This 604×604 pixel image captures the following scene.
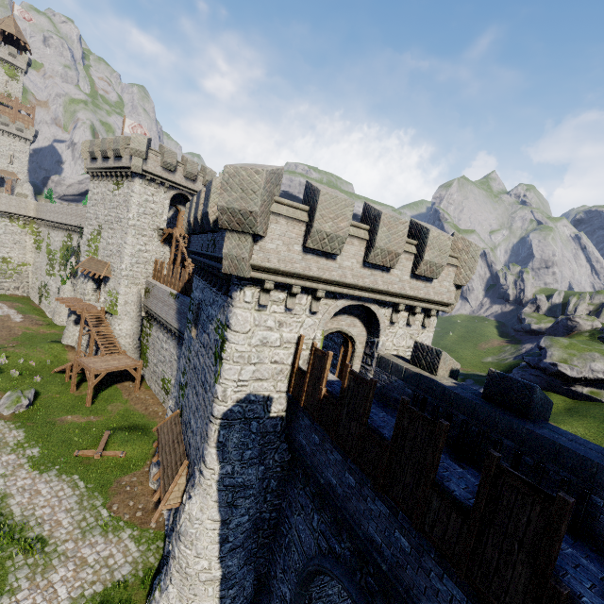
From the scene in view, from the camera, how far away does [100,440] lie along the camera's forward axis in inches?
836

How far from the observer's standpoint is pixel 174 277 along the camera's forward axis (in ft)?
90.1

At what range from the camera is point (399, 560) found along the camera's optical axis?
20.9ft

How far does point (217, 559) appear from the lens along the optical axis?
10.6 m

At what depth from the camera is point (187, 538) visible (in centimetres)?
1048

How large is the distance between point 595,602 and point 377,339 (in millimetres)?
9283

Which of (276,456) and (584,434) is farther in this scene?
(584,434)

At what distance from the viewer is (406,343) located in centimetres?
1366

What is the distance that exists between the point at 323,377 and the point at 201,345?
22.1 feet

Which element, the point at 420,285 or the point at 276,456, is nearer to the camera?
the point at 276,456

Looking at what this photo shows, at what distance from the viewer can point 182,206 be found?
34250mm

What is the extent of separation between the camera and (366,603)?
7473 millimetres

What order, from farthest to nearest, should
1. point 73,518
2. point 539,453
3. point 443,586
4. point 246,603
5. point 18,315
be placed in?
point 18,315, point 73,518, point 246,603, point 539,453, point 443,586

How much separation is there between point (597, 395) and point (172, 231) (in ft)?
175

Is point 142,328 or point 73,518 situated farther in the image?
point 142,328

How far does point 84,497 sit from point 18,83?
99.2 metres

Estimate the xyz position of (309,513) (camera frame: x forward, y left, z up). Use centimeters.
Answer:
(1027, -24, -721)

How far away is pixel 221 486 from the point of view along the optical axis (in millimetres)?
10531

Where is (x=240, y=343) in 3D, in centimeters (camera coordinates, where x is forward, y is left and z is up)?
(1012, 207, -141)

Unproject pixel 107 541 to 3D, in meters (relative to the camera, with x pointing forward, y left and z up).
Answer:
(14.48, 9.34, -11.47)

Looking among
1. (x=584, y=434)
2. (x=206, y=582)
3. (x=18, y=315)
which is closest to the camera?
(x=206, y=582)

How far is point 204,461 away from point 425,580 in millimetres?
7562

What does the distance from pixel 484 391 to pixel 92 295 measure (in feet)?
124
